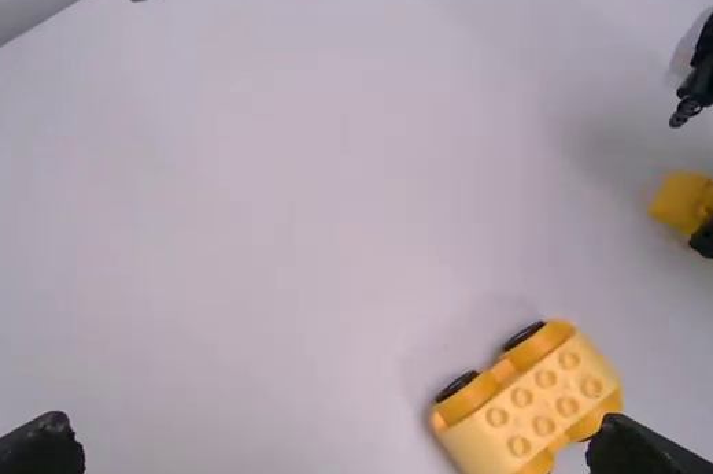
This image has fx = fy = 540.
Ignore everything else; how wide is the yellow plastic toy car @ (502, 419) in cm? 5.1
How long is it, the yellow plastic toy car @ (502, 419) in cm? 9.1
